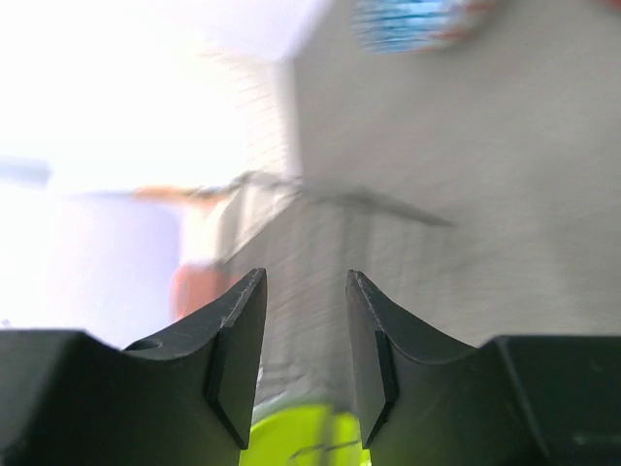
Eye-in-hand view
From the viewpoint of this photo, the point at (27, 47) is 56 centimetres away.
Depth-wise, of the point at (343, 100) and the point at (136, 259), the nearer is the point at (343, 100).
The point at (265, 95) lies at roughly 59 centimetres from the camera.
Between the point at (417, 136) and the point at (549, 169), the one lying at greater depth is the point at (417, 136).
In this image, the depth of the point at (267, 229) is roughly 61 centimetres.
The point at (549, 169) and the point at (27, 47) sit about 69 centimetres from each other.
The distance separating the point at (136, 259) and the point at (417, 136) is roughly 77 centimetres.
